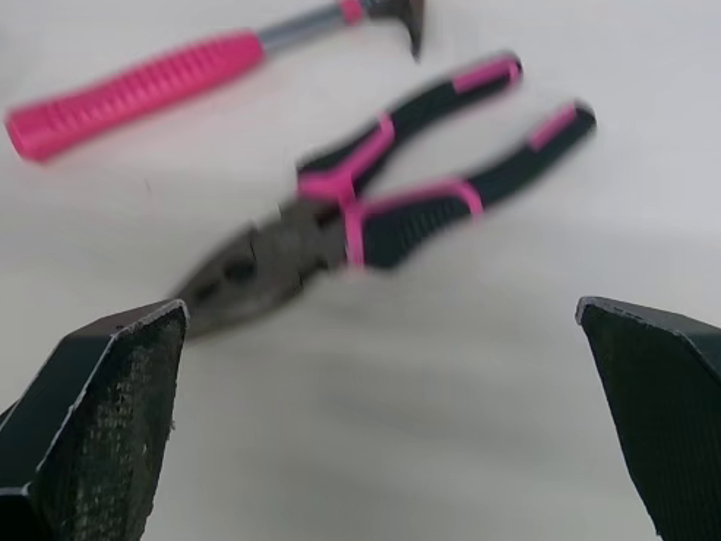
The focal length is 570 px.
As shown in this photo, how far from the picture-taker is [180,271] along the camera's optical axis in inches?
6.54

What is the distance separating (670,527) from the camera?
0.08 meters

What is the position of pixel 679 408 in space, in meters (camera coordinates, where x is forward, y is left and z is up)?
(0.075, -0.040, -0.018)

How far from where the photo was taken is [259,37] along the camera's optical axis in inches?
8.81

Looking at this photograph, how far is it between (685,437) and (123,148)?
0.19m

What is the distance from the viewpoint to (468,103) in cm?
19.9

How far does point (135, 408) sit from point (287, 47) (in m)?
0.19

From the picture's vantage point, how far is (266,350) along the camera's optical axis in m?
0.15

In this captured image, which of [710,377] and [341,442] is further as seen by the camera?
[341,442]

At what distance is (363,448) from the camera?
0.13 meters

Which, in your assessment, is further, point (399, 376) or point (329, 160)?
point (329, 160)

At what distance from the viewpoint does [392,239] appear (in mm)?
165

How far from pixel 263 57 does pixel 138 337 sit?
0.17 metres

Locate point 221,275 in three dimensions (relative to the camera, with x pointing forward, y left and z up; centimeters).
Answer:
(15.8, 3.9, -0.1)

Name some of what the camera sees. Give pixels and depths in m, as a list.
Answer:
- pliers [350, 218]: 0.164 m

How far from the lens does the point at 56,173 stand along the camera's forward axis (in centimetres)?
19.4

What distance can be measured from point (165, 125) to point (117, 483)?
0.16m

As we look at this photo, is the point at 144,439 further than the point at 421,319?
No
